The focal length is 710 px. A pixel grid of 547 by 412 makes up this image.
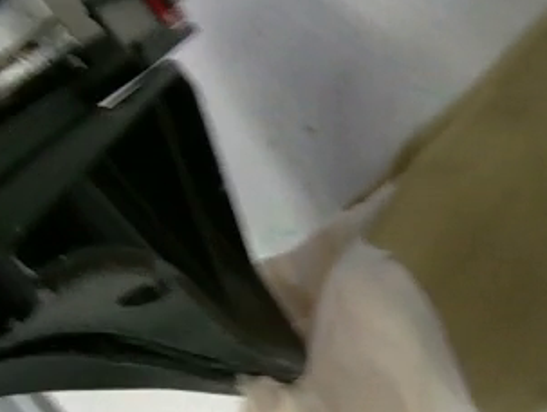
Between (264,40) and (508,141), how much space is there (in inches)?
3.22

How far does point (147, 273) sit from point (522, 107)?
0.323ft

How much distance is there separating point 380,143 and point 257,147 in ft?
0.149

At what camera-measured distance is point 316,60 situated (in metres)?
0.204

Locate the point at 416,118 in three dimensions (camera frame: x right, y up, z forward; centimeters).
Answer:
(3.9, 2.4, 19.1)

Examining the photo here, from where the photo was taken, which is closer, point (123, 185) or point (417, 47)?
point (123, 185)

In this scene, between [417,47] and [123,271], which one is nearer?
[123,271]

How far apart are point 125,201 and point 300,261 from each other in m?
0.100

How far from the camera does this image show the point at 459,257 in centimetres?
17.9

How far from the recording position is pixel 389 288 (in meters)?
0.192

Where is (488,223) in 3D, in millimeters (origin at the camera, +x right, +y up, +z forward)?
(54, -4, 173)

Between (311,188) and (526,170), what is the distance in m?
0.074

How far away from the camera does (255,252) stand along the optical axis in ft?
0.807

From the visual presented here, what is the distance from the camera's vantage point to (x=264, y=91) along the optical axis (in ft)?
0.721

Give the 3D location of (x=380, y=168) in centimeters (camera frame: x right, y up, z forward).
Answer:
(3.1, 1.1, 20.3)

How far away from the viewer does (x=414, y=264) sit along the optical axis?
0.187 meters

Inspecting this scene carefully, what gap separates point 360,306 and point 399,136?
0.049m

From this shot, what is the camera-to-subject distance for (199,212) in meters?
0.141

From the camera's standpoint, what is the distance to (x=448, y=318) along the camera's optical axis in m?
0.184

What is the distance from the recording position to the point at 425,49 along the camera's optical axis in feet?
0.597
